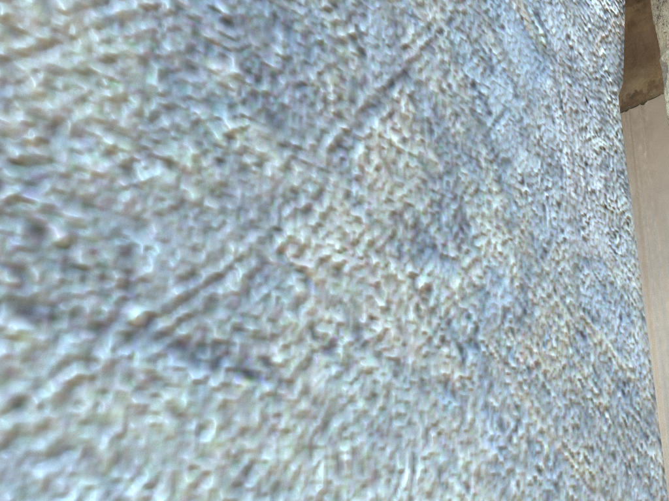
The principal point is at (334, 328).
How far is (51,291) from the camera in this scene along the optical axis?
8.4 inches

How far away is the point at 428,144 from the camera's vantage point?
38 centimetres

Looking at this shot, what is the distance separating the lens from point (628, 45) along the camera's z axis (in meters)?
12.6

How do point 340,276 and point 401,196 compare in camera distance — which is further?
point 401,196

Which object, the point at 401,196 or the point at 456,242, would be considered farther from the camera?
the point at 456,242

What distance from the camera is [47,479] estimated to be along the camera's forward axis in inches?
7.9

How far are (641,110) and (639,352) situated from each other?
13742 mm

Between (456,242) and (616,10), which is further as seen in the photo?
(616,10)

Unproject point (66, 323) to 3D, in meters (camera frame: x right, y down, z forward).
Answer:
(-0.10, 0.00, 0.21)

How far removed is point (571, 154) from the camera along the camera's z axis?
51cm

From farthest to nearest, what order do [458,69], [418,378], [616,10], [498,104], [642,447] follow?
[616,10] → [642,447] → [498,104] → [458,69] → [418,378]

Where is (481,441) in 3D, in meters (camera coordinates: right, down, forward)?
(0.09, 0.07, 0.36)

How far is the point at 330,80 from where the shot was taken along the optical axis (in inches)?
12.9

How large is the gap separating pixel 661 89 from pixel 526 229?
14.1m

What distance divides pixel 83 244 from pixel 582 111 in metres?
0.49

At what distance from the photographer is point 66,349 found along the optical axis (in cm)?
21

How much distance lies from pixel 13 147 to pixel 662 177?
43.8 ft

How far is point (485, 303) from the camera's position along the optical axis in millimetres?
385

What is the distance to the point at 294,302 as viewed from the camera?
0.93 ft

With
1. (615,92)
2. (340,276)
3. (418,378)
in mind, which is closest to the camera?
(340,276)

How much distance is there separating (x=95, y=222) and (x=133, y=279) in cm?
3

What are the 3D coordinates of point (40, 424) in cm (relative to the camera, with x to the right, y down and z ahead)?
(-10, 3, 20)

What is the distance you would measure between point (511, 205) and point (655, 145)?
13373 mm
